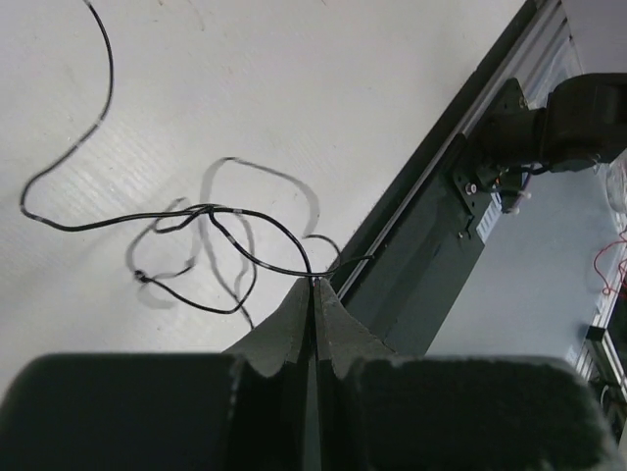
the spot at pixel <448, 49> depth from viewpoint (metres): 0.43
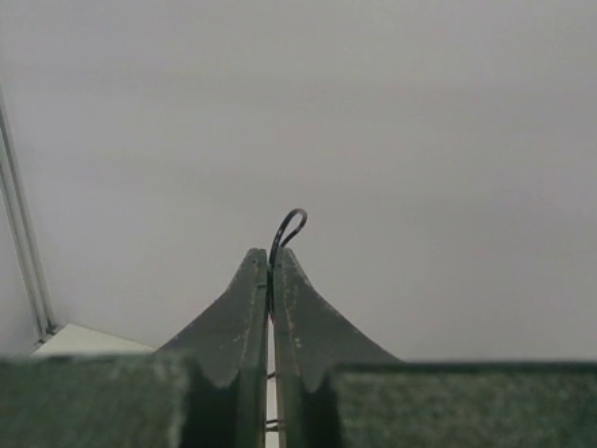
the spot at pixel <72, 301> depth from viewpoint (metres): 1.10
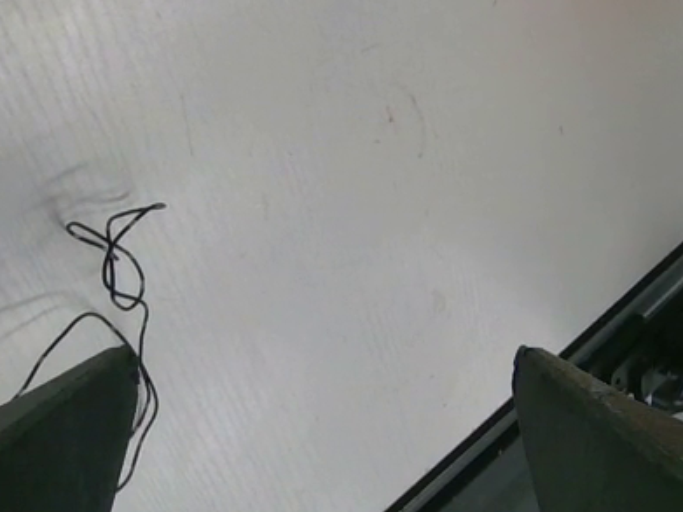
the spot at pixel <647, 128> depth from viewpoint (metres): 0.48
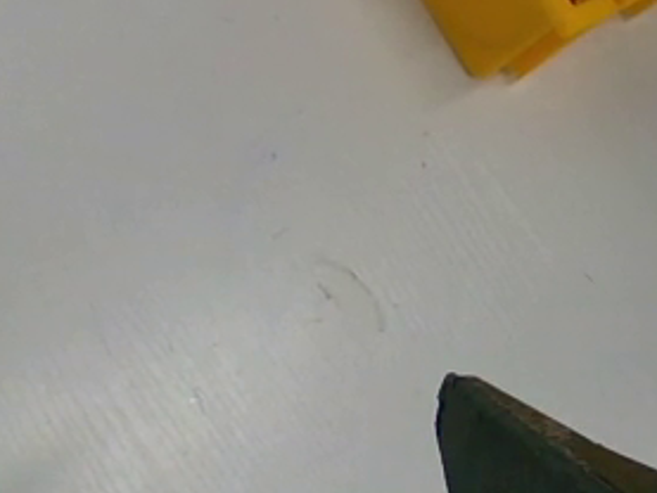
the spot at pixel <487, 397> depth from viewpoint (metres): 0.13
